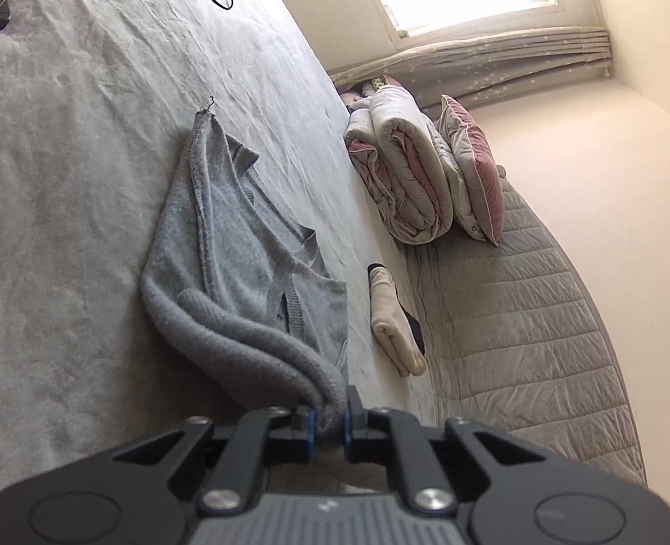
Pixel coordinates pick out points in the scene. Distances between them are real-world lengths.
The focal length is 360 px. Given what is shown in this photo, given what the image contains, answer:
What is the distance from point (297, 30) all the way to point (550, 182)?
1420 millimetres

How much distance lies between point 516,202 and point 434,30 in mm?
1502

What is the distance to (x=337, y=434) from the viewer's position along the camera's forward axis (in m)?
0.137

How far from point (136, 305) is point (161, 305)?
0.076 feet

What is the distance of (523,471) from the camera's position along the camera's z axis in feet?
0.208

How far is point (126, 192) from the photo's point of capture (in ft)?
0.716

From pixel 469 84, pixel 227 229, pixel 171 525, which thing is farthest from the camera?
pixel 469 84

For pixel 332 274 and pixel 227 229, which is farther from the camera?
pixel 332 274

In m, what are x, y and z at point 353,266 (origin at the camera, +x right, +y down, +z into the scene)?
(0.037, -0.012, 0.718)

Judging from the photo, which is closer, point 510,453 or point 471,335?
point 510,453

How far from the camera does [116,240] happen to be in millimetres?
199

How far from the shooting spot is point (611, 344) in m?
0.948

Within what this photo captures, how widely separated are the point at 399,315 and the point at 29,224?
0.682 meters

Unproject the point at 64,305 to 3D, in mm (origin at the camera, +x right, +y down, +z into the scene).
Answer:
(-140, 14, 150)

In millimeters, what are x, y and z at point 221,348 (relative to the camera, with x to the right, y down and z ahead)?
(-56, 37, 169)

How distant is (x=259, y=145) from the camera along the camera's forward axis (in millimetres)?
484

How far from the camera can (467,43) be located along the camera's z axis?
6.559 ft

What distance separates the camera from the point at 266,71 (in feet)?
2.066

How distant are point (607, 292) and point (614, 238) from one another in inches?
12.40

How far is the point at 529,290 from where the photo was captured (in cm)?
119.4

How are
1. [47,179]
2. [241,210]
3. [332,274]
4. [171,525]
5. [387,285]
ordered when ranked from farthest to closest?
[387,285] > [332,274] > [241,210] > [47,179] > [171,525]

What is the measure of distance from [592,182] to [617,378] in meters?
1.122

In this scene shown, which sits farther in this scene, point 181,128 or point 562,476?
point 181,128
